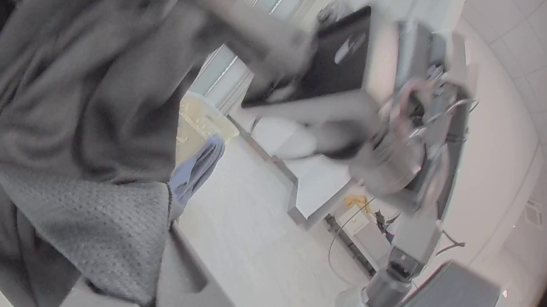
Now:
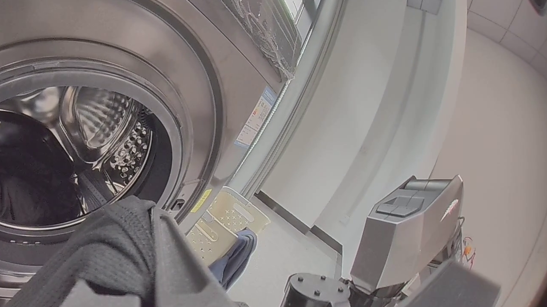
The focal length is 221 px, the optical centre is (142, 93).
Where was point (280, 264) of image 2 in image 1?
[241, 182]
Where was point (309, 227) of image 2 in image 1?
[270, 156]
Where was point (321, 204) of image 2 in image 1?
[285, 134]
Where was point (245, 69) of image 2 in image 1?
out of view
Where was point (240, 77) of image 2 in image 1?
out of view
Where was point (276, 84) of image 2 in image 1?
out of view
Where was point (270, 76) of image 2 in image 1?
out of view
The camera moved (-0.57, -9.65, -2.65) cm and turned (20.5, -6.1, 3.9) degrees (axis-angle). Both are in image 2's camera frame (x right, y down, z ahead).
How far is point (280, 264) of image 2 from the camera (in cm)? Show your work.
Same point in image 1: (241, 182)
Lens distortion: too large to triangulate
Depth ~ 103.4 cm
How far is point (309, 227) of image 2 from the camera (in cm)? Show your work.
Same point in image 1: (270, 156)
Lens distortion: too large to triangulate
Depth ~ 162.1 cm
